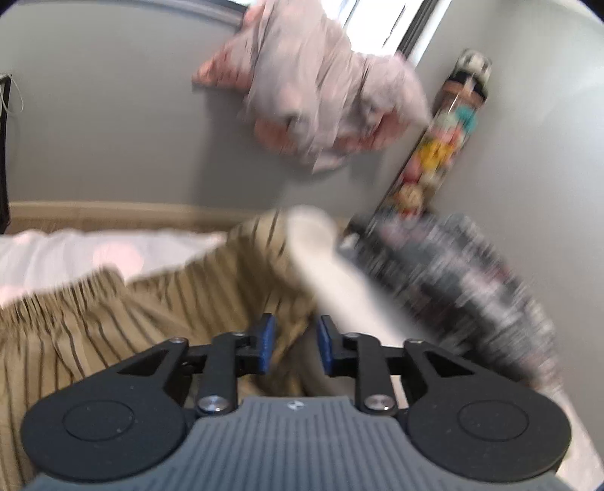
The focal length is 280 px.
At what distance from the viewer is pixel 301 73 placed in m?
0.689

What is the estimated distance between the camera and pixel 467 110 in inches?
50.10

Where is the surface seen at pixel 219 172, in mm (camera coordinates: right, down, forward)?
(-328, -346, 1135)

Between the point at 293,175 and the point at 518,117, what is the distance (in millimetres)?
1402

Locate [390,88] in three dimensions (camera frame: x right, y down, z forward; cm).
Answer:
(40.0, -70.9, 101.7)

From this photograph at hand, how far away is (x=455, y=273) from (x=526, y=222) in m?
1.528

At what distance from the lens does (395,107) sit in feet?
3.513

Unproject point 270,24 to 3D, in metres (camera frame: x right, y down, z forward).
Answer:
(-0.083, -0.731, 0.682)

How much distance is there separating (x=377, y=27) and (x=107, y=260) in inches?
71.38

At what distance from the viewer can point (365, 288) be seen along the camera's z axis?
190 millimetres

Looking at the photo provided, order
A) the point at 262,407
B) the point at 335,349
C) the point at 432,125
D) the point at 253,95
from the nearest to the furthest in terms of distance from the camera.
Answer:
the point at 262,407 → the point at 335,349 → the point at 253,95 → the point at 432,125

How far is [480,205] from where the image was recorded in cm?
140.0

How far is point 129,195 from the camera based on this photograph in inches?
39.48

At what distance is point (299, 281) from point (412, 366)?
11.3 cm

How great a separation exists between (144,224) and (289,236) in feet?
3.747

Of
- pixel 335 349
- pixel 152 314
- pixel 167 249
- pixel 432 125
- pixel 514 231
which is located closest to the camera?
pixel 335 349

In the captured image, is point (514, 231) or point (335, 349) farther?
point (514, 231)

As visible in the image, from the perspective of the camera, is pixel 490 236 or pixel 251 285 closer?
pixel 251 285

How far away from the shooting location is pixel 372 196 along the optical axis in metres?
1.687

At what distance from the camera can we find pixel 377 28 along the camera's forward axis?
49.14 inches

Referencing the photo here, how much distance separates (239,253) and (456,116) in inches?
65.84

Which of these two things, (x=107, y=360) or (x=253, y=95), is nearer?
(x=107, y=360)

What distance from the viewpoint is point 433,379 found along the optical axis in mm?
62
